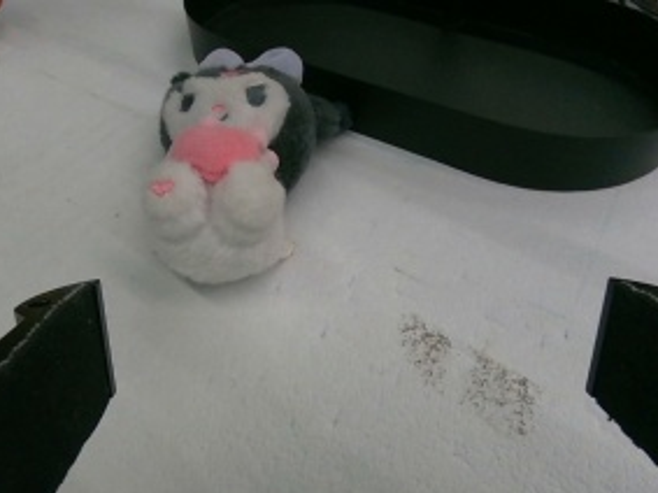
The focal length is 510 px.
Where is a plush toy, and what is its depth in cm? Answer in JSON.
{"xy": [226, 163], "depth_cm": 16.6}
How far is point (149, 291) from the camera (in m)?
0.197
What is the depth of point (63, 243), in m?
0.216
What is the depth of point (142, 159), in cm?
25.3
